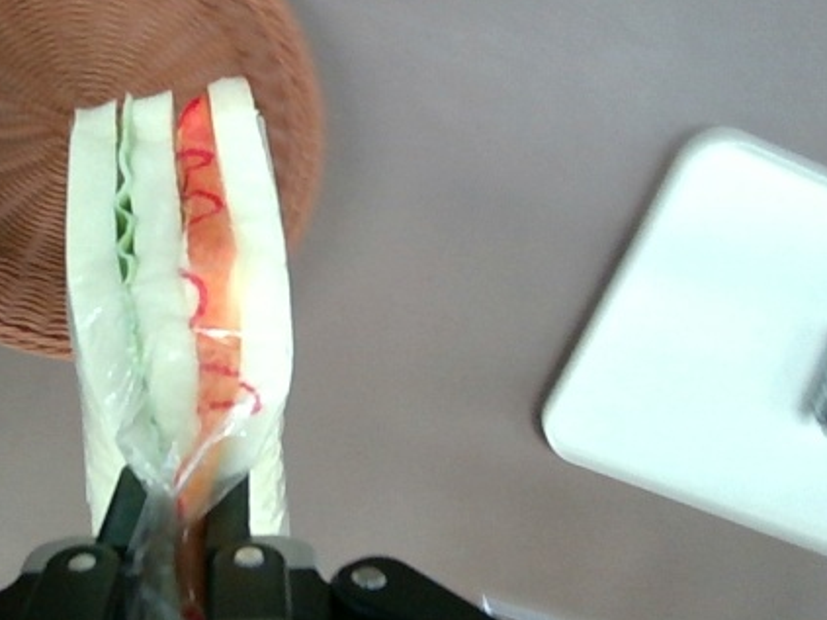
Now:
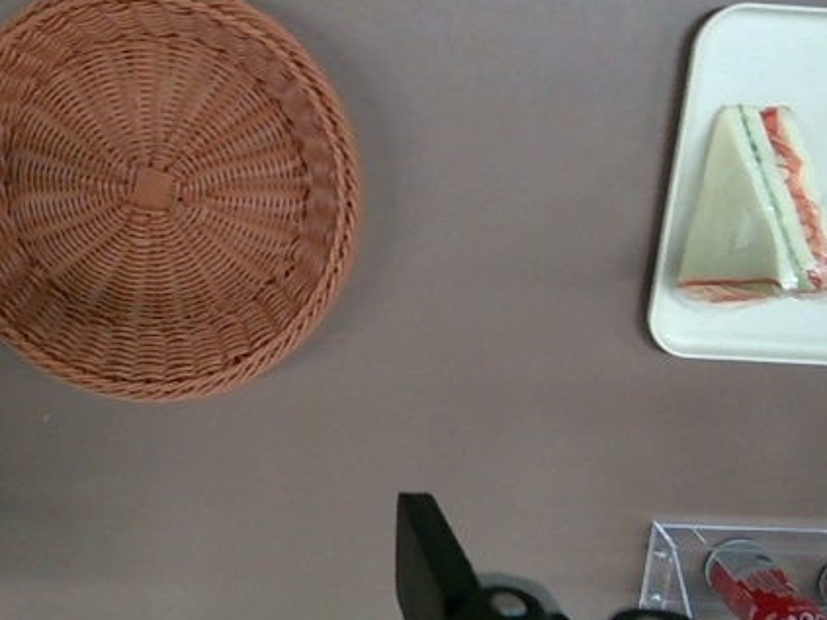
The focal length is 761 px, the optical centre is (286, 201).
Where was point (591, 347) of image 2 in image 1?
[481, 421]
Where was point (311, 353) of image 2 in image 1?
hidden
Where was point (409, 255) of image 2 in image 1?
[335, 278]
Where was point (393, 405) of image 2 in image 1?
hidden
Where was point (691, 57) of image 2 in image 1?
[671, 171]
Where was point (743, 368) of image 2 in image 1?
[614, 482]
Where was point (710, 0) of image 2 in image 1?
[706, 118]
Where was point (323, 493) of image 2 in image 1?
hidden
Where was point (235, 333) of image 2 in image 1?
hidden
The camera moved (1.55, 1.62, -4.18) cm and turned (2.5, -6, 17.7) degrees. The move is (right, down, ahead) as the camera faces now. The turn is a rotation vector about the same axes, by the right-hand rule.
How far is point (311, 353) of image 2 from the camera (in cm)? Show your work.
In image 1: hidden, so can't triangulate
Depth ≈ 59.1 cm
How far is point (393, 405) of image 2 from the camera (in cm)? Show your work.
In image 1: hidden, so can't triangulate
Depth ≈ 60.1 cm
